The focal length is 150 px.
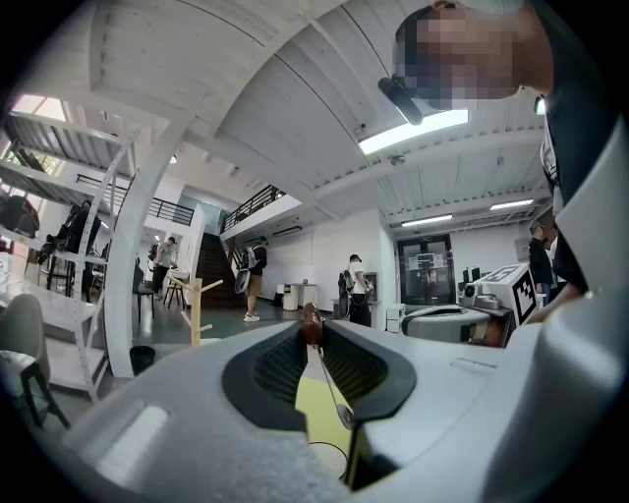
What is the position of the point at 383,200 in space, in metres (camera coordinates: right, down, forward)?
(1.692, -1.195, 3.349)

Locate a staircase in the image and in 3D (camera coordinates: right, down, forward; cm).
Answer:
(211,264), at (-371.6, 55.2, 472.9)

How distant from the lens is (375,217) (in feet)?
11.500

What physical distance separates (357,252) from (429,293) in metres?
3.616

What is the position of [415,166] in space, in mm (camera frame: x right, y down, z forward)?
(1769, -1465, 2119)

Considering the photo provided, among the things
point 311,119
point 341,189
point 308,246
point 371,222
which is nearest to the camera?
point 311,119

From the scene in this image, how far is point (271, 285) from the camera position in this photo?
538.8 cm

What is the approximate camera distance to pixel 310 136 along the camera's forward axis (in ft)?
5.974

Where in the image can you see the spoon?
(310, 327)

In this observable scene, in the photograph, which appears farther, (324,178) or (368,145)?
(324,178)

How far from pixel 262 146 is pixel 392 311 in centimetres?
420.9

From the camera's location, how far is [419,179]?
94.77 inches

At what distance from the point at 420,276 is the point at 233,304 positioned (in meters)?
6.369

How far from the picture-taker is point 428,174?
2228 mm

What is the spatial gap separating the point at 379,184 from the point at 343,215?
4.899ft

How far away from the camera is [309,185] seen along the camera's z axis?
9.830 ft

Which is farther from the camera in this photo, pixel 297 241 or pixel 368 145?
pixel 297 241

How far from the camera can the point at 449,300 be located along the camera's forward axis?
158.47 inches

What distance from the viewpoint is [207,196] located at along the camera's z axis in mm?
6990
